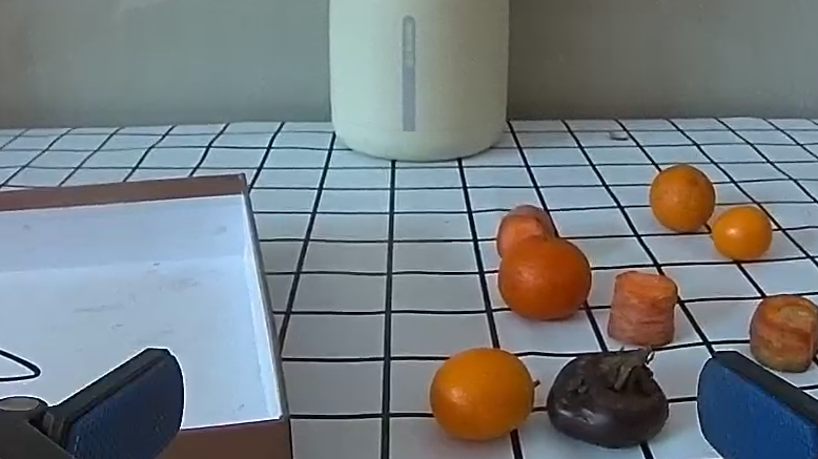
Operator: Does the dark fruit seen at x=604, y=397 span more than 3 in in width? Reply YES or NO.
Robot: NO.
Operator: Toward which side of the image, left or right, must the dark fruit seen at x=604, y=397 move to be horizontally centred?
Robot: Left.
